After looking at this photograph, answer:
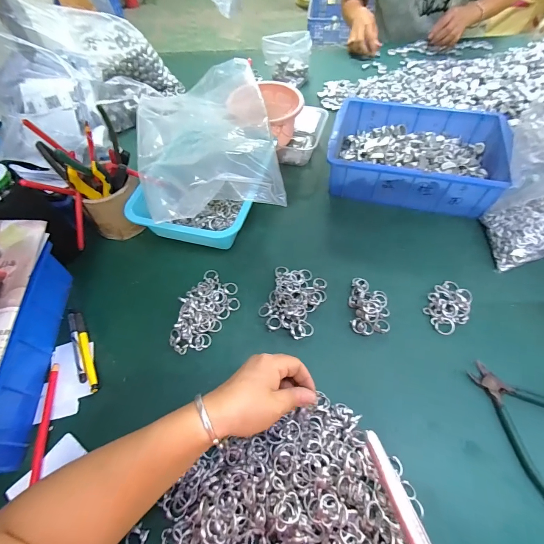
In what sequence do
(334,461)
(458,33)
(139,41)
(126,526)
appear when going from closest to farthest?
(126,526) < (334,461) < (139,41) < (458,33)

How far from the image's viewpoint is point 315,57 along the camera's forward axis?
0.862 m

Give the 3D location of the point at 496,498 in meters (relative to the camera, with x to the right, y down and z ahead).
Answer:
(0.232, 0.234, 0.315)

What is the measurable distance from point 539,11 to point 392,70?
2006 millimetres

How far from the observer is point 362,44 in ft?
2.706

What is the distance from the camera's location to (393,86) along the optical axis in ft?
2.423

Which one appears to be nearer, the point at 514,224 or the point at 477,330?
the point at 477,330

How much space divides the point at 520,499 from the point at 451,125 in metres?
0.595

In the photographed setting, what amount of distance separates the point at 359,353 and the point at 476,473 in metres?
0.170

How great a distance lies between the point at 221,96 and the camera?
1.826ft

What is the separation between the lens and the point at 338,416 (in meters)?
0.357

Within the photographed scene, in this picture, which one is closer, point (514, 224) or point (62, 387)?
point (62, 387)

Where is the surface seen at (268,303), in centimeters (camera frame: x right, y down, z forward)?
(-0.5, 4.6, 45.0)

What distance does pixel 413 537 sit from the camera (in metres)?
0.244

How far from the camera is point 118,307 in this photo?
462 mm

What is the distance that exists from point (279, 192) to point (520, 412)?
409mm

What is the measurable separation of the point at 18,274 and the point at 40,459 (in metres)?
0.220

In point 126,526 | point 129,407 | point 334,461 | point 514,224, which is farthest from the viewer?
point 514,224

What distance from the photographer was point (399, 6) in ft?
2.876

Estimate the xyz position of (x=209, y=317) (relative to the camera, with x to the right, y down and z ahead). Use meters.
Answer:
(-0.089, 0.065, 0.434)

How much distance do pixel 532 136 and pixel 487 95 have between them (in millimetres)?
123

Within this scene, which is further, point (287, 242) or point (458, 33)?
point (458, 33)

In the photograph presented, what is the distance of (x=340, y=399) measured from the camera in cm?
39.0
